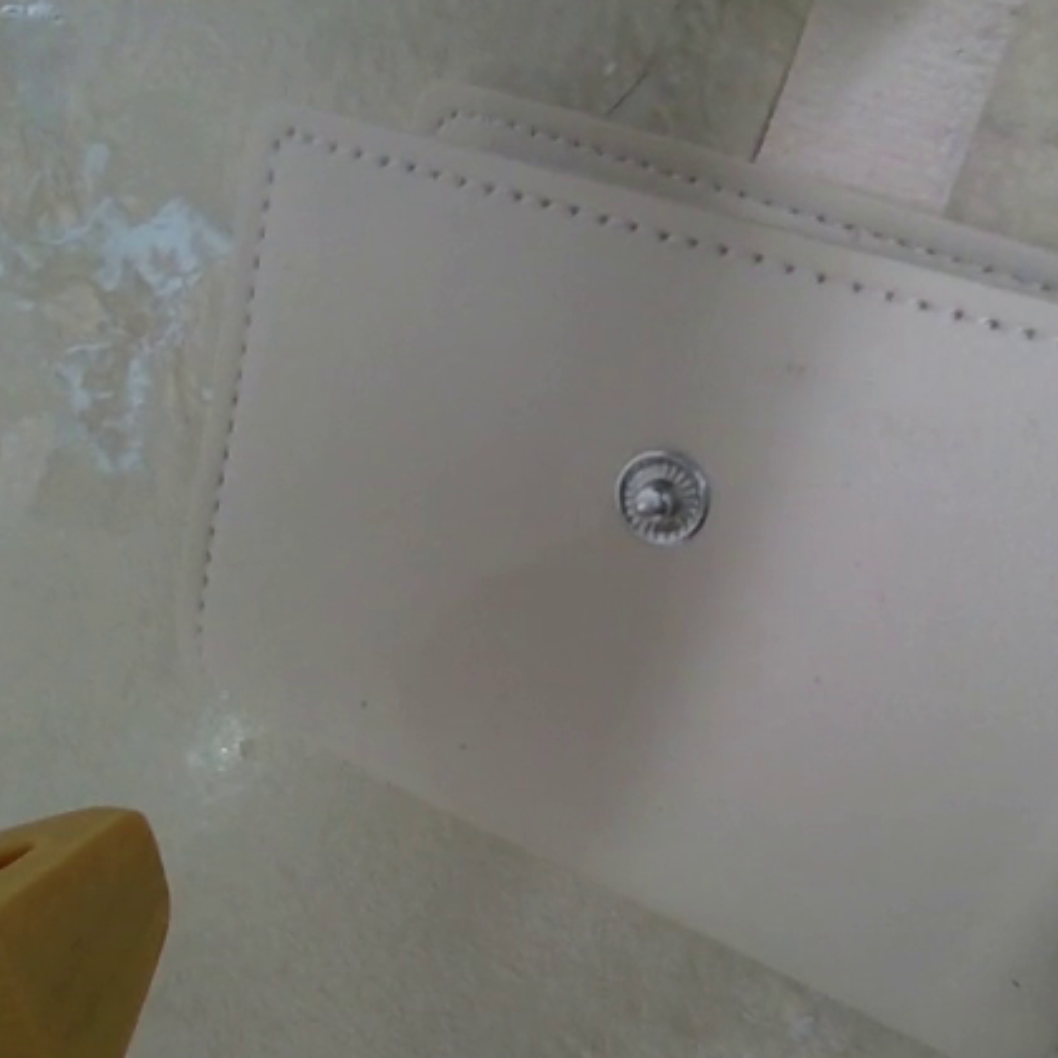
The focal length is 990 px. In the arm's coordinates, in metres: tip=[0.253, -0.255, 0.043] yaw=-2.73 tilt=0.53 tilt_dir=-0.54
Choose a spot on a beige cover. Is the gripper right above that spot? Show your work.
Beige cover: at (898, 734)
Where the gripper would land: (658, 820)
Offset right in the picture: about 0.024 m
Offset up in the picture: about 0.012 m
Picture right, in the arm's axes = (cos(yaw), sin(yaw)) = (cos(-2.73), sin(-2.73)) = (-0.916, -0.400)
Picture up, in the arm's axes = (-sin(yaw), cos(yaw)) = (0.400, -0.916)
Move = offset right * picture right + offset up * picture up = 0.024 * (-0.916, -0.400) + 0.012 * (0.400, -0.916) = (-0.017, -0.021) m
Target = tip + move = (0.253, -0.255) + (-0.017, -0.021) = (0.236, -0.276) m
Distance to move = sqrt((-0.017)^2 + (-0.021)^2) = 0.027 m
Lined up (within 0.02 m)? 0.027 >= 0.02, so no
